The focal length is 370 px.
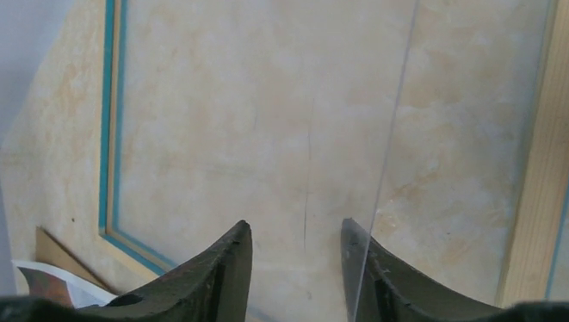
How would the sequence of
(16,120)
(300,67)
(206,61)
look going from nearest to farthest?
(300,67), (206,61), (16,120)

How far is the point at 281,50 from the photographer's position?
26.2 cm

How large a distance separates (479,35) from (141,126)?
1.081 ft

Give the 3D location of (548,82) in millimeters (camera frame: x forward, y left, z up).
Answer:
(154, -114, 34)

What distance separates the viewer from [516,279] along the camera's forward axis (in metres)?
0.160

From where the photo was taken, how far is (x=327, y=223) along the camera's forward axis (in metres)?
0.235

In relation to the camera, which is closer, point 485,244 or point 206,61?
point 485,244

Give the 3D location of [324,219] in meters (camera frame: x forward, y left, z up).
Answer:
(0.236, -0.026, -0.037)

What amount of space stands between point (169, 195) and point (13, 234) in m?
0.595

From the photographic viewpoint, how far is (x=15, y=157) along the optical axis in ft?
2.440

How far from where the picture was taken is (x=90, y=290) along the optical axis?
1.587 feet

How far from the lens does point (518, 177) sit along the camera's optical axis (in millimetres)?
162

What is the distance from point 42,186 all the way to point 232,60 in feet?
1.639

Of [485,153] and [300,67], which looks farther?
[300,67]

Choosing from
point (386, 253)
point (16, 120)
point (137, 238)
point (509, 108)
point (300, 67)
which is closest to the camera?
point (386, 253)

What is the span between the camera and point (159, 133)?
14.65 inches

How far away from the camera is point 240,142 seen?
29.1 cm

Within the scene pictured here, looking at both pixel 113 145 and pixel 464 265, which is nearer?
pixel 464 265

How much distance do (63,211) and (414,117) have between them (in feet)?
1.800

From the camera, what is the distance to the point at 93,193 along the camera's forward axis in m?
0.488

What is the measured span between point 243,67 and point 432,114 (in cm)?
15.4

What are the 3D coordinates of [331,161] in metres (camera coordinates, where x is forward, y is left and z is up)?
(0.233, -0.030, 0.000)

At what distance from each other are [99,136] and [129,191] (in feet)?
0.327
